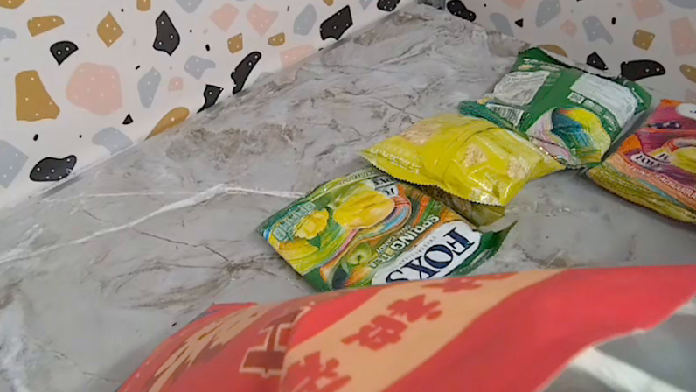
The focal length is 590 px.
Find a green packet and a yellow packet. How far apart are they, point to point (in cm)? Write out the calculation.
Green packet: at (372, 228), depth ≈ 45.8 cm
Yellow packet: at (465, 156), depth ≈ 47.9 cm
Difference in the image plane ≈ 9.7 cm
Depth difference = 47.9 - 45.8 = 2.1 cm
Distance = √(difference in the image plane² + depth difference²) = √(9.7² + 2.1²) = 9.9 cm
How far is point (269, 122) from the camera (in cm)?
61.7
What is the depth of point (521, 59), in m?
0.618
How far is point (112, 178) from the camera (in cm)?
57.4
